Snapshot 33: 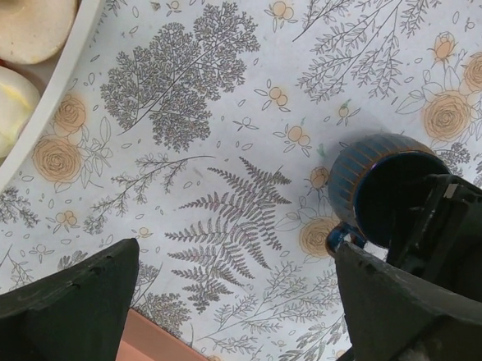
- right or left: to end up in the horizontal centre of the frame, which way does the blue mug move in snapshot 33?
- Left.
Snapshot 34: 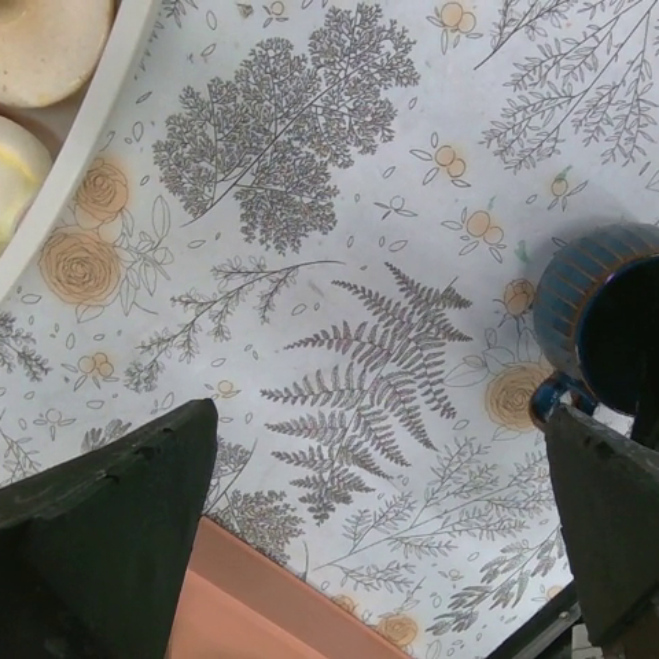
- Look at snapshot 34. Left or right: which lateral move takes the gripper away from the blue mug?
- Left.
